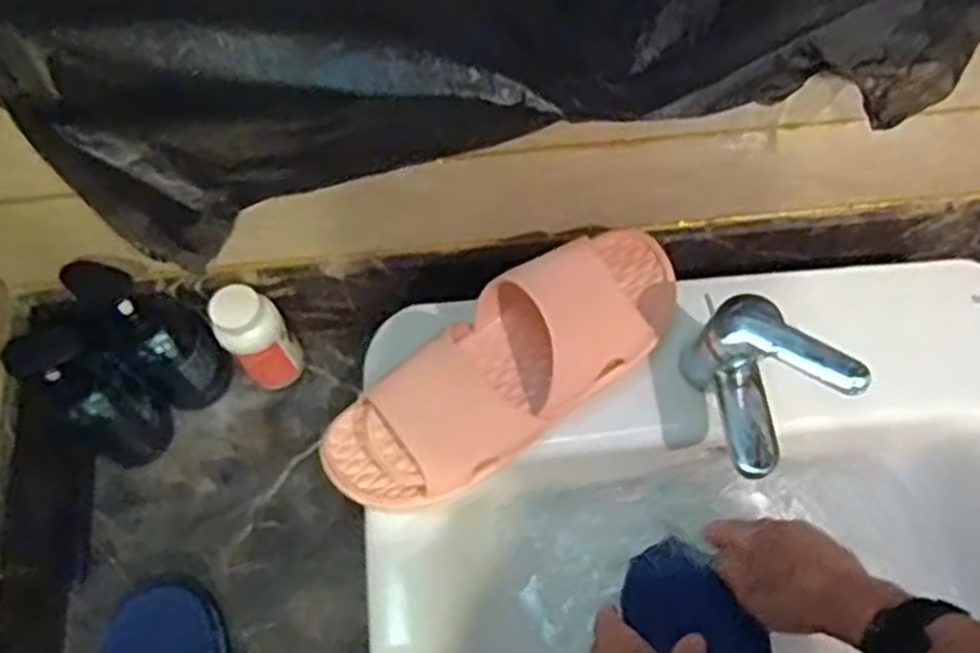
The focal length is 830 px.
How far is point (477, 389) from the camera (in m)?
0.57
